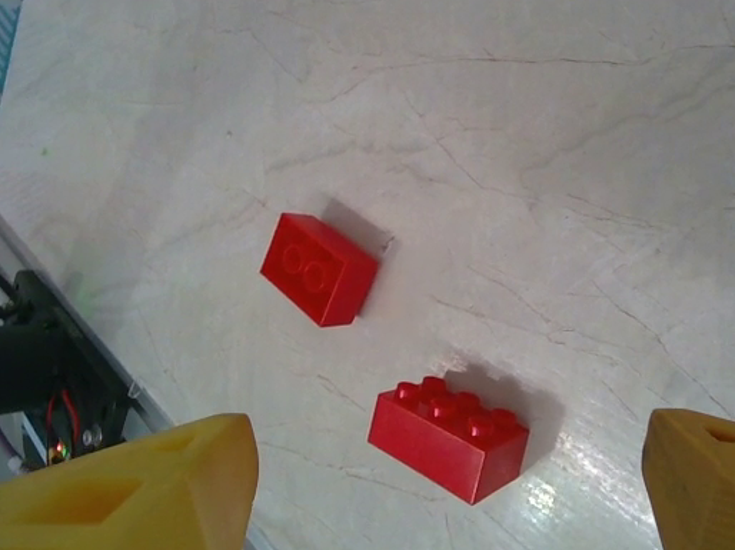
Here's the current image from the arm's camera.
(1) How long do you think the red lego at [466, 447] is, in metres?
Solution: About 0.06 metres.
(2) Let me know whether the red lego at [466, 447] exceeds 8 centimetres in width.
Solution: No.
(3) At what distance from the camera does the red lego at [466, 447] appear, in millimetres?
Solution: About 182 millimetres.
